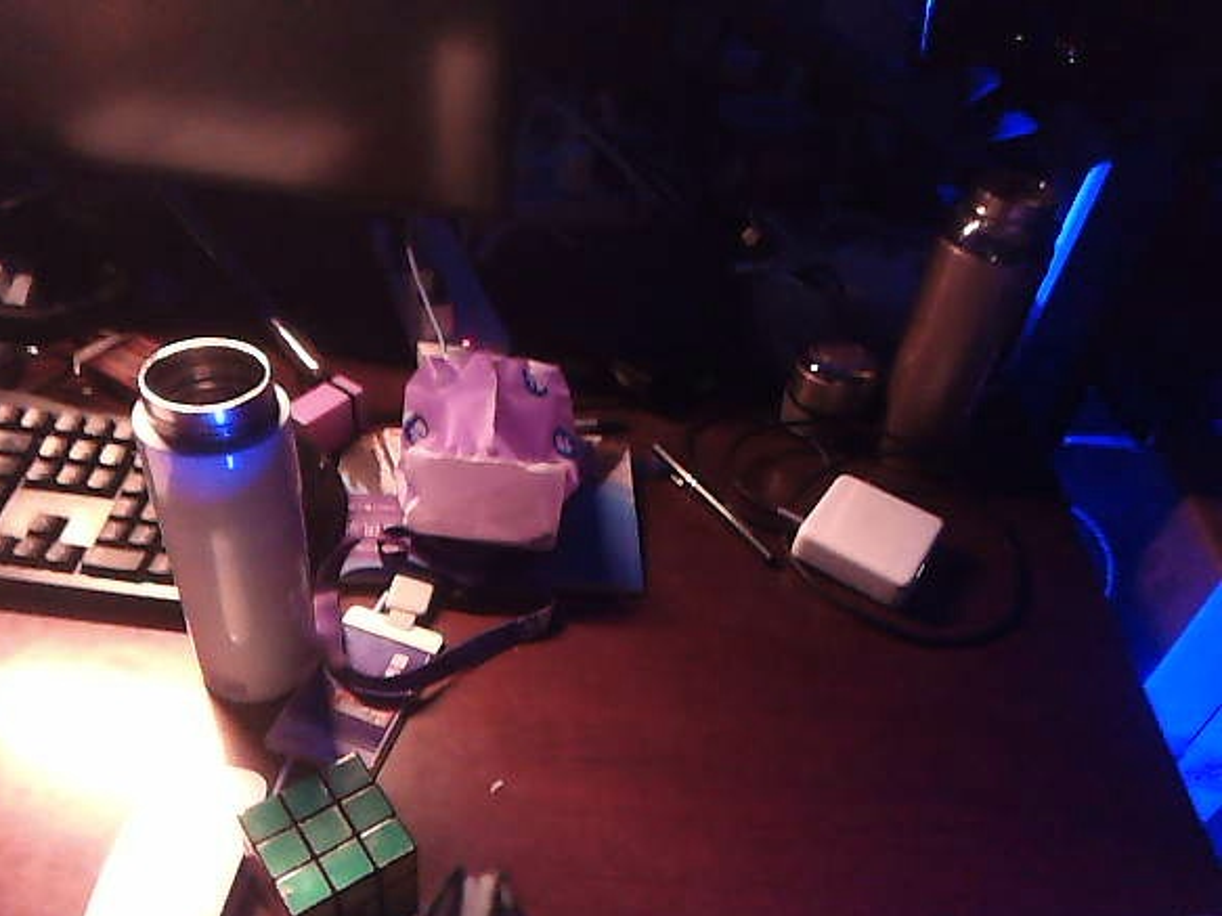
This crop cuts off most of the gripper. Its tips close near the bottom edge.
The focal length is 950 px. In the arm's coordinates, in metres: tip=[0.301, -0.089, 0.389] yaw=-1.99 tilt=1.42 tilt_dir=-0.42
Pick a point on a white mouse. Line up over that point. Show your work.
White mouse: pixel (158, 879)
Where the gripper would land: below the picture
Gap right in the picture ≈ -0.165 m
Gap up in the picture ≈ 0.185 m
Picture right, in the arm's axes = (cos(yaw), sin(yaw)) = (cos(-1.99), sin(-1.99)) = (-0.407, -0.913)
Picture up, in the arm's axes = (-sin(yaw), cos(yaw)) = (0.913, -0.407)
Move = gap right × picture right + gap up × picture up = -0.165 × (-0.407, -0.913) + 0.185 × (0.913, -0.407) = (0.236, 0.075) m
New position = tip + move = (0.301, -0.089) + (0.236, 0.075) = (0.537, -0.014) m
Distance to move = √(0.236² + 0.075²) = 0.248 m
Lined up before moving (within 0.02 m)? 0.248 ≥ 0.02, so no
